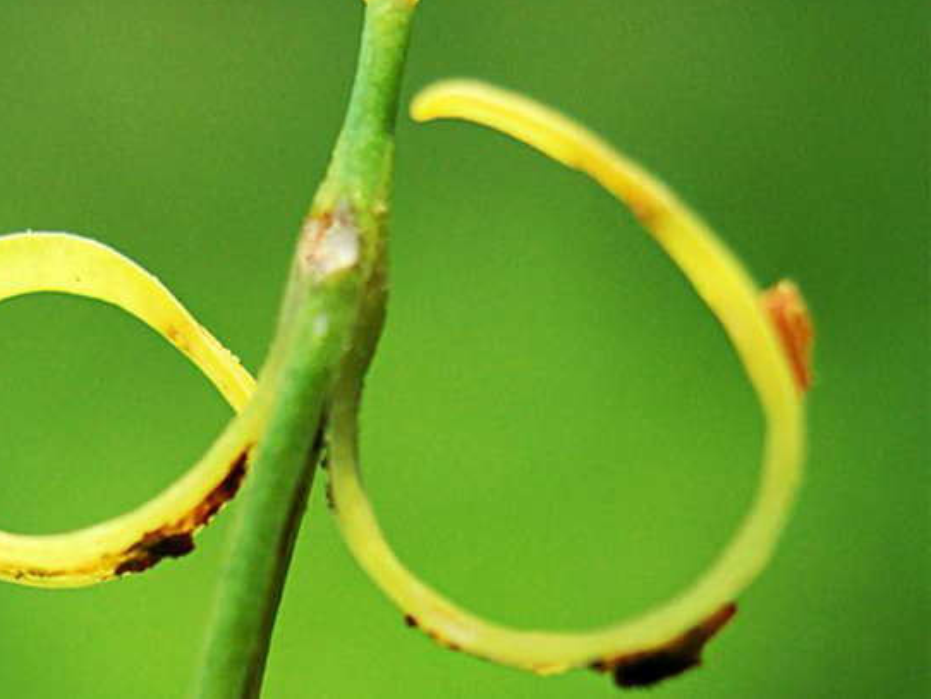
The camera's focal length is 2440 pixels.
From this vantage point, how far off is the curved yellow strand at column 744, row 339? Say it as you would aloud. six centimetres
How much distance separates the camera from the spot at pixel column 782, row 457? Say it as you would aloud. six centimetres
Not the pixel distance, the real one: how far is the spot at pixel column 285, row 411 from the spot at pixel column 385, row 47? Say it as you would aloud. one centimetre
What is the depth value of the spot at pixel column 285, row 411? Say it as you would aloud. six centimetres
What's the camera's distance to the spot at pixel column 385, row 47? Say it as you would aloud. seven centimetres
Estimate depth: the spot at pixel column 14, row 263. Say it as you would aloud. eight centimetres
